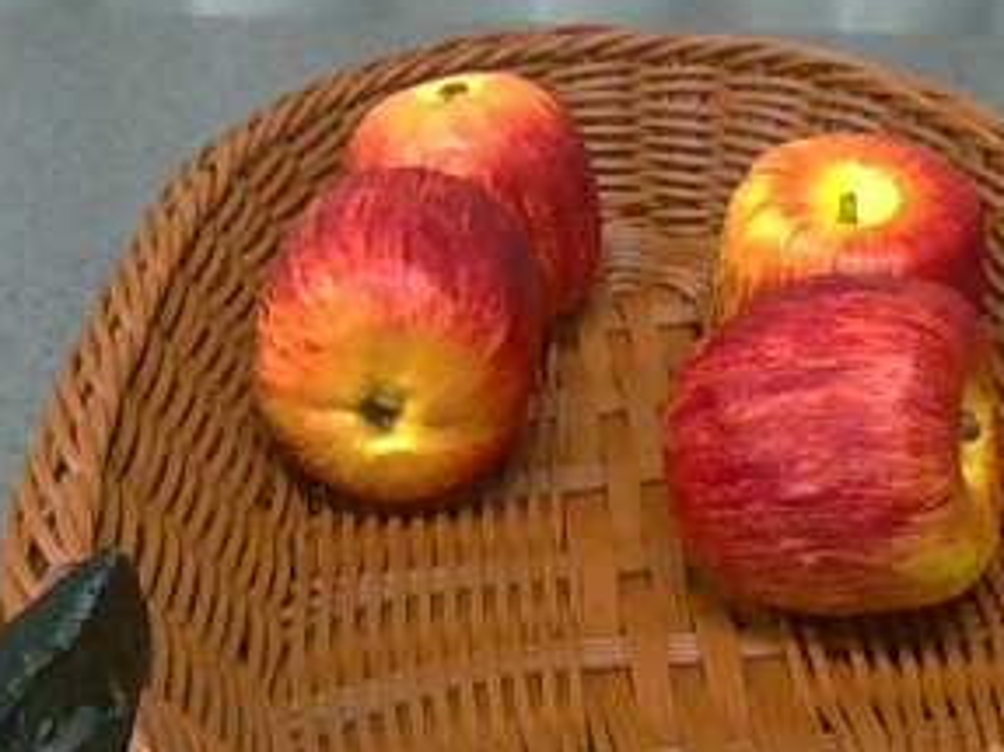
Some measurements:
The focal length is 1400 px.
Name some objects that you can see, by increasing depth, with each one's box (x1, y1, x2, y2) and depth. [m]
- red apple: [661, 276, 1001, 616], 0.255 m
- red apple: [252, 168, 542, 504], 0.293 m
- red apple: [710, 133, 987, 322], 0.328 m
- red apple: [343, 70, 602, 318], 0.355 m

